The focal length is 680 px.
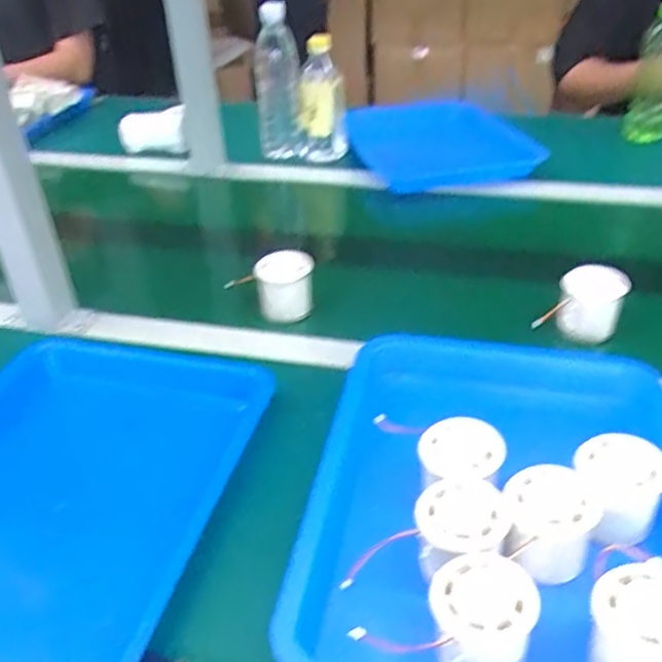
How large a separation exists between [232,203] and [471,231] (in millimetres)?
412

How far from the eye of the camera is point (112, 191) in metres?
1.228

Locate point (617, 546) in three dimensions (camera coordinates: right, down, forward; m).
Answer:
(0.192, 0.144, 0.455)

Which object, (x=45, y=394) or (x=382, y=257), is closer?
(x=45, y=394)

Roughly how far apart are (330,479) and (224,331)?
0.244 metres

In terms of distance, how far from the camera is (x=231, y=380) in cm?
62.4

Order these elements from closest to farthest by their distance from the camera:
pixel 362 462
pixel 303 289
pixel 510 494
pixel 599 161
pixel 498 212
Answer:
pixel 510 494, pixel 362 462, pixel 303 289, pixel 498 212, pixel 599 161

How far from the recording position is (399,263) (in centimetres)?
112.2

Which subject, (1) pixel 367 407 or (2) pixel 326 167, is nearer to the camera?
(1) pixel 367 407

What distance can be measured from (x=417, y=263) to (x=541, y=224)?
0.203 metres

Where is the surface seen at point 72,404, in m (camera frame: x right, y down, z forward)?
(-0.231, 0.066, 0.605)

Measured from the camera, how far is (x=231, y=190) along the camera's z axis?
1.135m

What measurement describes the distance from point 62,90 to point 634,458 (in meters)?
1.241

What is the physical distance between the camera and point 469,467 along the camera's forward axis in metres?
0.472

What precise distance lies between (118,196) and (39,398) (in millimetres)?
731

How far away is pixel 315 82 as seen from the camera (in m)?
1.030

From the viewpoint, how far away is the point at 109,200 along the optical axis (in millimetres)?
1268

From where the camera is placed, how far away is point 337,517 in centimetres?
48.9

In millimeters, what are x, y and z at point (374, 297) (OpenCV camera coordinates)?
(76, -58, 1174)

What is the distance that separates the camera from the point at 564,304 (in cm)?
67.7

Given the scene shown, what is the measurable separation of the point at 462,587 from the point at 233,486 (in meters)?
0.188

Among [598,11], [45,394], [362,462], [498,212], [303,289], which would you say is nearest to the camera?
[362,462]

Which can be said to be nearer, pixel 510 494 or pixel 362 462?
pixel 510 494
